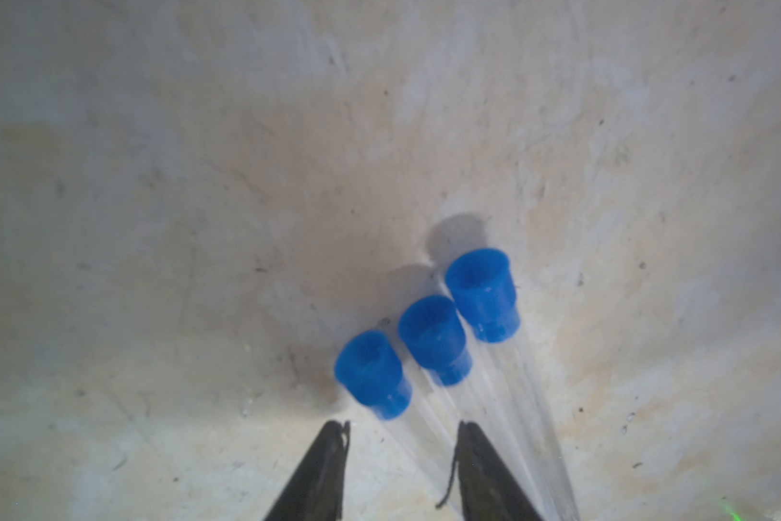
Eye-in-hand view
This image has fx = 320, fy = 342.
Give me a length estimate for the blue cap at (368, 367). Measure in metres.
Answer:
0.023 m.
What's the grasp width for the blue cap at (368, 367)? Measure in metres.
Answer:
0.014 m.
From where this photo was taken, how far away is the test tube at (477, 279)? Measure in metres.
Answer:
0.077 m.
